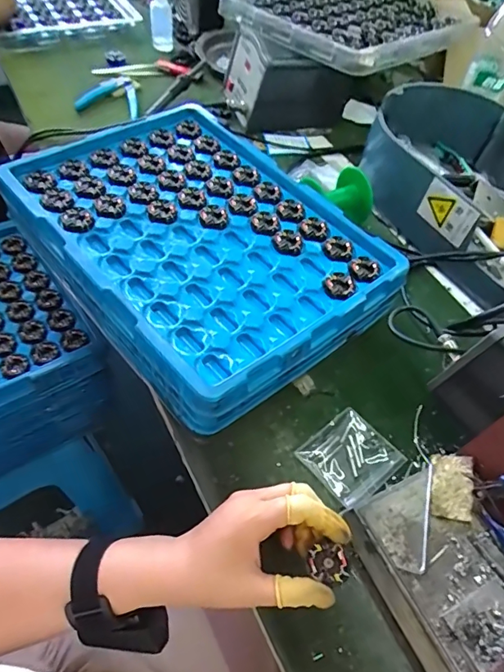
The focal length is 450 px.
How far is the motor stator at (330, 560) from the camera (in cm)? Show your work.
Endpoints: (328, 540), (328, 586)
True span ~ 3.2 cm
Span in pixels = 586 - 540 = 46 px
Distance = focal length * true span / span in pixels = 450 * 3.2 / 46 = 31.3 cm
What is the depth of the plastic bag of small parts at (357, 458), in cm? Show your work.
Endpoints: (323, 428), (380, 488)
True span ~ 7.7 cm
Span in pixels = sqrt((380 - 323)**2 + (488 - 428)**2) = 83 px
Distance = focal length * true span / span in pixels = 450 * 7.7 / 83 = 41.7 cm
